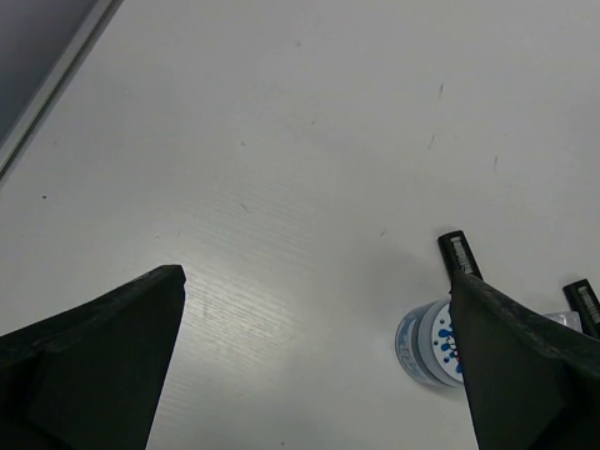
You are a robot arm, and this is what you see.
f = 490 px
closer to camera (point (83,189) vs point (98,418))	Point (98,418).
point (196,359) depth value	367 millimeters.
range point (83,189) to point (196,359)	158 millimeters.
